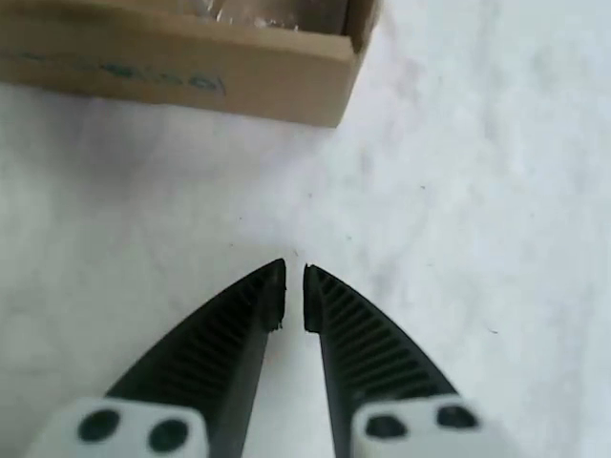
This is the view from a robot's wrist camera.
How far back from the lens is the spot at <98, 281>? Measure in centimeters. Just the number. 14.5
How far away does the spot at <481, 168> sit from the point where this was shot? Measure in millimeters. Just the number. 152
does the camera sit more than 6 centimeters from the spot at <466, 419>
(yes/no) yes
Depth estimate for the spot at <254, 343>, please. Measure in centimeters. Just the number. 10.8
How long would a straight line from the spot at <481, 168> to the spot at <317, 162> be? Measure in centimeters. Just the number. 5.8
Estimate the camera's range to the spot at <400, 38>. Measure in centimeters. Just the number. 15.7
